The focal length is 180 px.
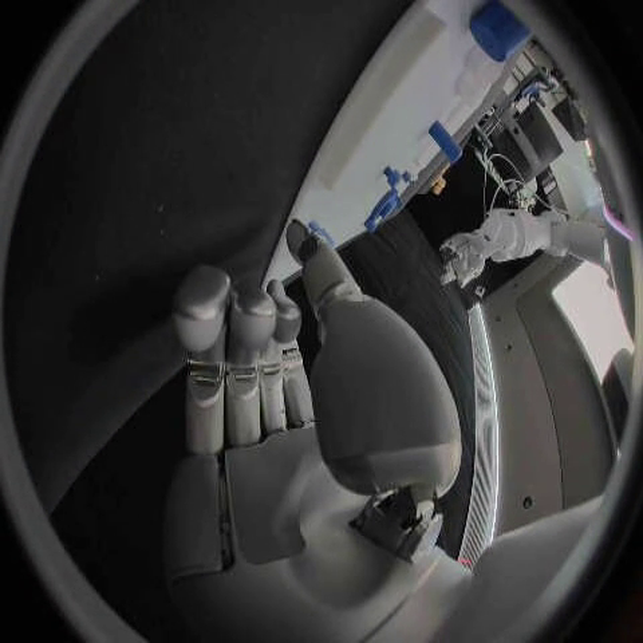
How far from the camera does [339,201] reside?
155mm

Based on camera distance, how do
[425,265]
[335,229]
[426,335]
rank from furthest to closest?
1. [425,265]
2. [426,335]
3. [335,229]

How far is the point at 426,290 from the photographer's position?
5.062 feet

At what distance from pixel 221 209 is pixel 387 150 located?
4.83 inches

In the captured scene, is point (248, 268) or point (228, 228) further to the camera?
point (248, 268)

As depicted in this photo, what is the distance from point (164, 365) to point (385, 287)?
1203mm

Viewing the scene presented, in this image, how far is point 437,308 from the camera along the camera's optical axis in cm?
154.5

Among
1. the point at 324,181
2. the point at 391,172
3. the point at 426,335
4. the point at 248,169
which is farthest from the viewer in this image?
the point at 426,335

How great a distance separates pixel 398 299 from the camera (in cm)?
118.2

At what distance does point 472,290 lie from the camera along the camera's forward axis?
2.344 meters

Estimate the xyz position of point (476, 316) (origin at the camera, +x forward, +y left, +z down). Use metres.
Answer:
(2.208, -2.540, -0.051)

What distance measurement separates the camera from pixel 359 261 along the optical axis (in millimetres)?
1097

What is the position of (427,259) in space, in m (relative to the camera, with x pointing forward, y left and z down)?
(1.938, -1.380, -0.610)

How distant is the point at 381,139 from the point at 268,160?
2.88 inches

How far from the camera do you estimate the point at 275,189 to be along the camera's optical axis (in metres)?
0.093

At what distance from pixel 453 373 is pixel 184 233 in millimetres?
1825

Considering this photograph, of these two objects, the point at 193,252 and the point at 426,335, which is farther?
the point at 426,335

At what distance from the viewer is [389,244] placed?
1.428 metres

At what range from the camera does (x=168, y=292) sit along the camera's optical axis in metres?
0.082

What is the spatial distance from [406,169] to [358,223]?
0.108 metres

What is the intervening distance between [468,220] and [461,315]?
1.185 m

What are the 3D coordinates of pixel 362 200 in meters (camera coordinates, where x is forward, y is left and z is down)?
(0.199, -0.057, -0.119)
